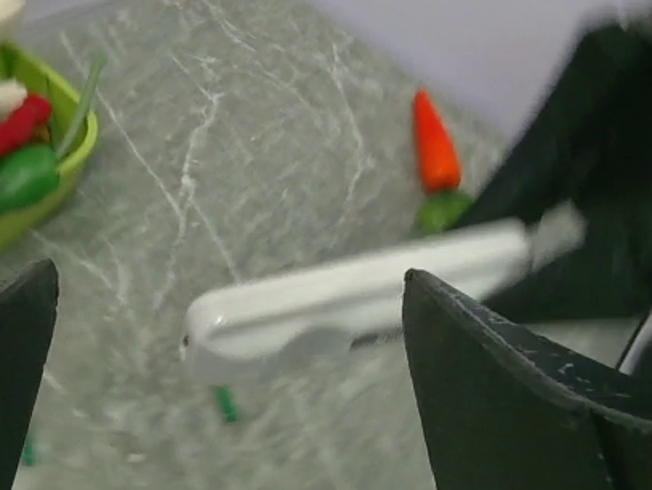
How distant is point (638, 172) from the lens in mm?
222

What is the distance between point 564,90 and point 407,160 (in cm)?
53.8

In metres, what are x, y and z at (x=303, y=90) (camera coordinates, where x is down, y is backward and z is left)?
(-0.193, -0.774, 0.028)

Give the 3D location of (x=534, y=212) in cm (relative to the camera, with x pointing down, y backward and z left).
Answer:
(-1.3, -24.2, -7.7)

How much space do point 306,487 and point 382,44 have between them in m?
0.617

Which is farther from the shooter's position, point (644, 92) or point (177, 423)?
point (177, 423)

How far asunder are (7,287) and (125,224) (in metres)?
0.487

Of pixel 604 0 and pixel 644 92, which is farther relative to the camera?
pixel 604 0

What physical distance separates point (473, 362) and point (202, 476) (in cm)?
42.0

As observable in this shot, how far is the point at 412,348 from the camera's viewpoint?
5.66 inches

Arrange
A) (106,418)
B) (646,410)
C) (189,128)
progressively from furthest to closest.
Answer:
(189,128)
(106,418)
(646,410)

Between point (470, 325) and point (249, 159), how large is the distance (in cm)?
58.9

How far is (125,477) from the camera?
46.0 centimetres

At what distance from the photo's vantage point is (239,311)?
193mm

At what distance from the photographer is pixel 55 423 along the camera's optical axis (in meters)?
0.467

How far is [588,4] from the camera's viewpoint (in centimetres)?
71.3

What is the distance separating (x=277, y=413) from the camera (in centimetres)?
52.3

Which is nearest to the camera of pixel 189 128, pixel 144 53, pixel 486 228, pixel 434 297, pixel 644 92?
pixel 434 297

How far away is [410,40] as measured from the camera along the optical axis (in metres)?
0.870

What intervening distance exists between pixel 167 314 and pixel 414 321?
1.433ft

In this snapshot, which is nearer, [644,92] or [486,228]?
[644,92]

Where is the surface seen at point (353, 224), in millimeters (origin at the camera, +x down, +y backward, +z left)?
(-22, -666, -27)

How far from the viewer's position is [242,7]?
0.847m
